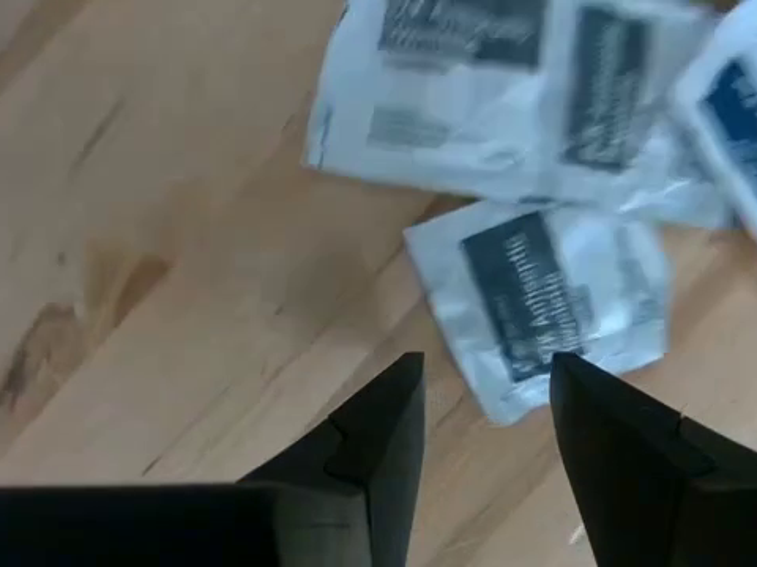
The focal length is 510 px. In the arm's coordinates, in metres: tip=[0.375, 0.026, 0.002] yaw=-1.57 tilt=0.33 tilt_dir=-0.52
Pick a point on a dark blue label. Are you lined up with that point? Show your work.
Dark blue label: pixel (540, 300)
Spot straight below the gripper: (485, 360)
Error right in the image ≈ 0.013 m
Error up in the image ≈ 0.014 m
Image right, in the arm's axes = (cos(yaw), sin(yaw)) = (cos(-1.57), sin(-1.57)) = (0.001, -1.000)
Image up, in the arm's axes = (-sin(yaw), cos(yaw)) = (1.000, 0.001)
Move = error right · image right + error up · image up = 0.013 · (0.001, -1.000) + 0.014 · (1.000, 0.001) = (0.014, -0.013) m
New position = tip + move = (0.375, 0.026) + (0.014, -0.013) = (0.389, 0.013) m
Length of the move = √(0.014² + (-0.013)²) = 0.019 m
Lined up (within 0.02 m)? 0.019 < 0.02, so yes
